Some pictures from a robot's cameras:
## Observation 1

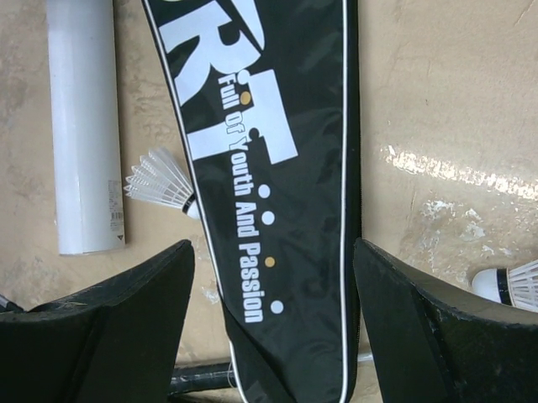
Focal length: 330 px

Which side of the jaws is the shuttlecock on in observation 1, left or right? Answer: left
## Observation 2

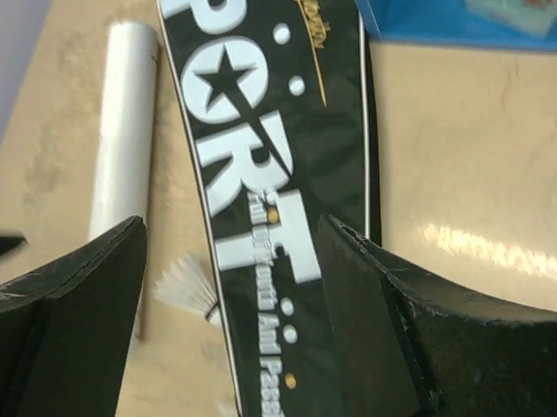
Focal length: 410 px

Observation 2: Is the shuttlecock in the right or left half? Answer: left
